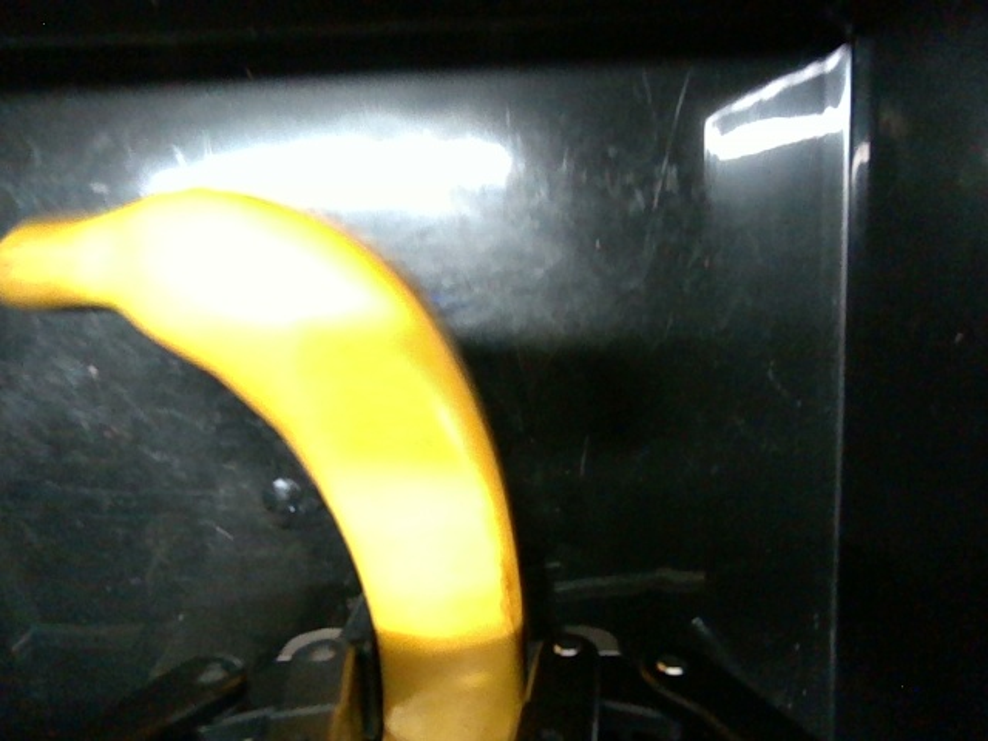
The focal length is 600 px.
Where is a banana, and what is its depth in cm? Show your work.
Pixel: (249, 286)
Endpoints: (127, 206), (521, 653)
Apparent size = √((521 - 127)² + (653 - 206)²) = 596 px
Real size ≈ 12.0 cm
Distance from the camera = focal length × real size / apparent size = 600 × 12.0 / 596 = 12.1 cm
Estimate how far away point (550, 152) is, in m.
0.144
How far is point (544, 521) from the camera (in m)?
0.160
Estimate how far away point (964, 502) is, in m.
0.131
